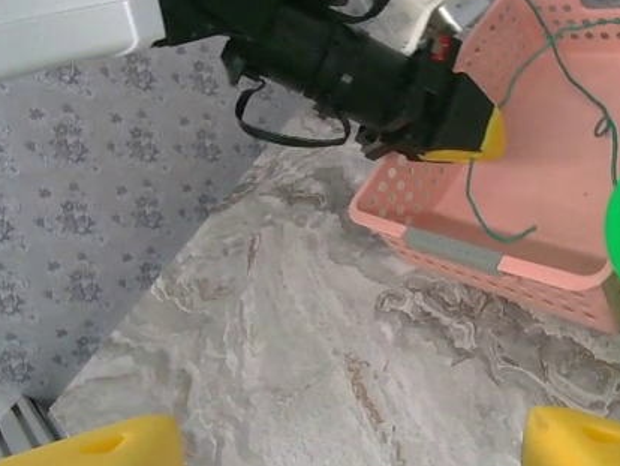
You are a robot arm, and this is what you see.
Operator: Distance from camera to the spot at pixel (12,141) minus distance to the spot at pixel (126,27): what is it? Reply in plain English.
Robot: The spot at pixel (12,141) sits 33.3 centimeters further back.
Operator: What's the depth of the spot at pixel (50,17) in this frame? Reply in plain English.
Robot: That's 28.3 centimeters.
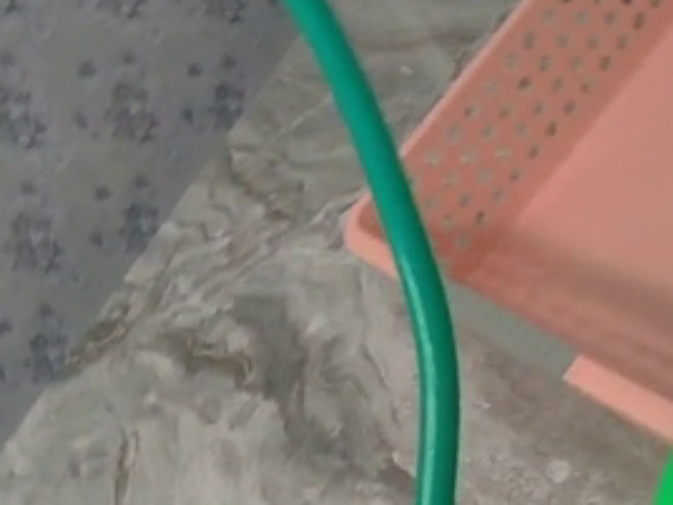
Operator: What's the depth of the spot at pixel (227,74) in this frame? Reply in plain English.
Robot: That's 77.1 centimeters.
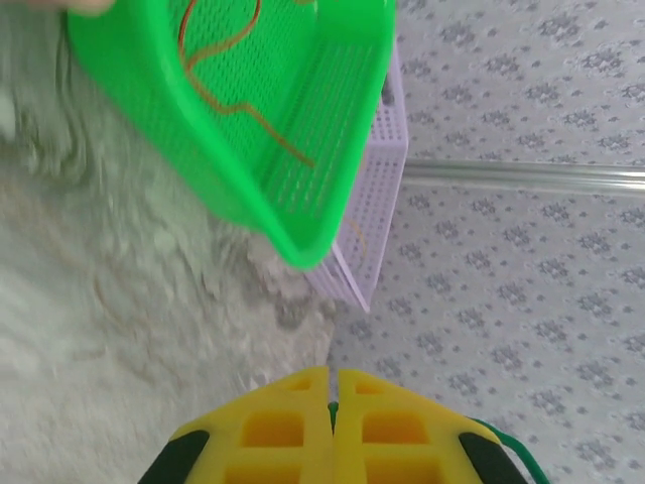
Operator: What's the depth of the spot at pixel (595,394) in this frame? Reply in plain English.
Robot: That's 61.1 centimeters.
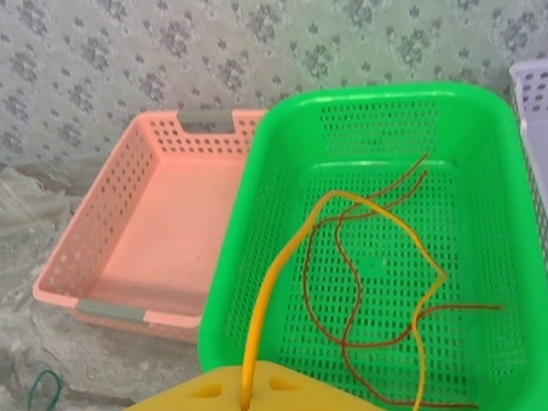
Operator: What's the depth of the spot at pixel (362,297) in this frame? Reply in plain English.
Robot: That's 48.7 centimeters.
